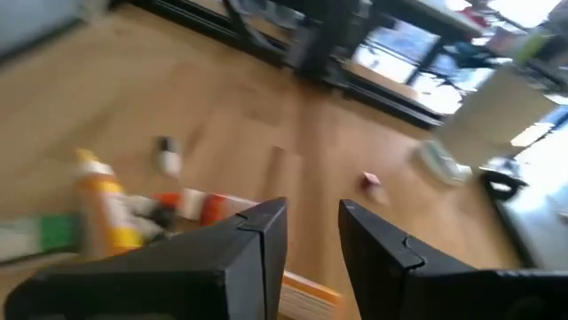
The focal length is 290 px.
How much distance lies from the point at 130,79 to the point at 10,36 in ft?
0.456

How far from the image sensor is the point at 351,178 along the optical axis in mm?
416

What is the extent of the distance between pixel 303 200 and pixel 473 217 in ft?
1.011

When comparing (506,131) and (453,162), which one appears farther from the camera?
(453,162)

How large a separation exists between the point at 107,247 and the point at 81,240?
0.024 m

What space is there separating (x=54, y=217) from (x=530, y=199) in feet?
2.349

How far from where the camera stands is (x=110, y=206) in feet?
0.750

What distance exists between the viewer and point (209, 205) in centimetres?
26.8

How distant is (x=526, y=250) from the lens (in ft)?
1.415

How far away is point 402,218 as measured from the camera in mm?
400

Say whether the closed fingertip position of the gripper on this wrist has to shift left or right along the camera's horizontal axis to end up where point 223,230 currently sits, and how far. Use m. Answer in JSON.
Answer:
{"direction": "left", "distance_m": 0.027}

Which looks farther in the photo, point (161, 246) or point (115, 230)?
point (115, 230)

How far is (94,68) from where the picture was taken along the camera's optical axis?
36.8 cm

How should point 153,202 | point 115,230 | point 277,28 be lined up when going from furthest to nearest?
point 277,28 → point 153,202 → point 115,230

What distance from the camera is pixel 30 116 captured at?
0.290 metres

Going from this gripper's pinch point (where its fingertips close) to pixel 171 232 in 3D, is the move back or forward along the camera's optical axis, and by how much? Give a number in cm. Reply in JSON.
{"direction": "forward", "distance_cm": 15.0}

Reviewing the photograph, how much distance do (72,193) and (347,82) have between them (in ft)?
1.584

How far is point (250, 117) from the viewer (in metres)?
0.422

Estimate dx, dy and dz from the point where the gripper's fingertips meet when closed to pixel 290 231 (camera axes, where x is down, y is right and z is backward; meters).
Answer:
(0.060, -0.009, -0.209)

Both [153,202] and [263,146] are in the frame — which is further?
[263,146]

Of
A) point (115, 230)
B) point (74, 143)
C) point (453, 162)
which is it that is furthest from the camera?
point (453, 162)

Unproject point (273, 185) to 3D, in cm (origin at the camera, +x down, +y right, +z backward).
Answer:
(3.0, -1.9, -35.2)

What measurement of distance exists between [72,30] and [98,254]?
0.355 meters

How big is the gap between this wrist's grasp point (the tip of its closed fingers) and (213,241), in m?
0.055

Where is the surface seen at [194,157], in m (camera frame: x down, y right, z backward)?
(-0.003, -0.110, -0.335)

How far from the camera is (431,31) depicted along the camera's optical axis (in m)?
0.875

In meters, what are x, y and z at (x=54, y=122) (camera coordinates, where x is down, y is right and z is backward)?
(-0.040, -0.244, -0.296)
